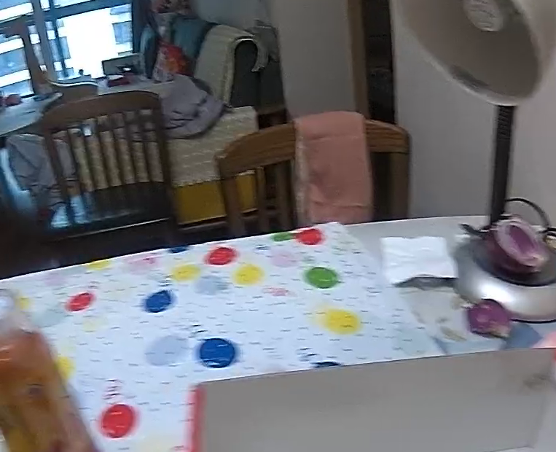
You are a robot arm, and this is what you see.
Query: please estimate depth for the spot at pixel column 273, row 366
Result: About 505 millimetres.
Query: depth from camera for the spot at pixel column 192, row 4
Result: Estimated at 4034 millimetres.
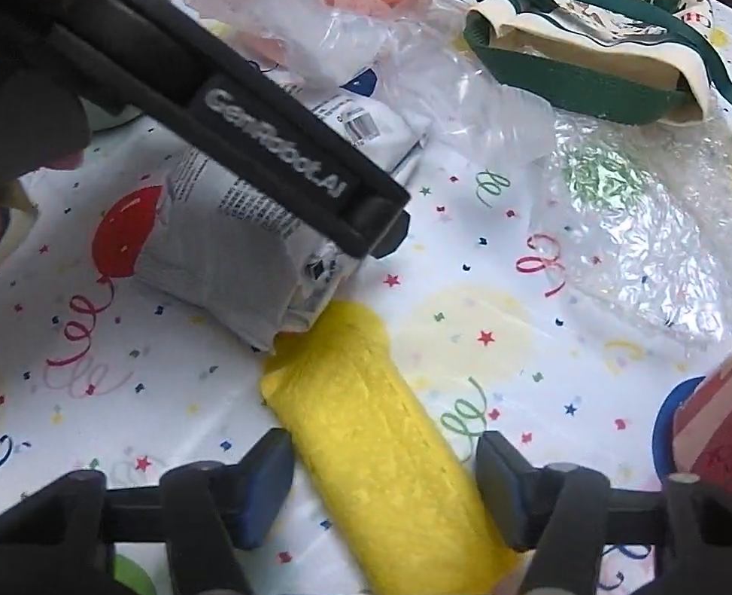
Query: please estimate depth for the spot at pixel column 18, row 105
Result: About 93 millimetres.
Query: depth from camera for the spot at pixel column 314, row 431
Result: Estimated at 157 millimetres.
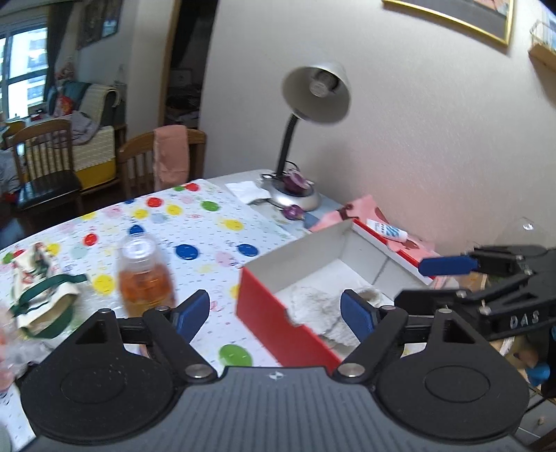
Query: please estimate depth for the spot at pixel column 353, row 81
Result: About 636 millimetres.
Query: depth from camera for the spot at pixel column 173, row 71
Result: Estimated at 3454 millimetres.
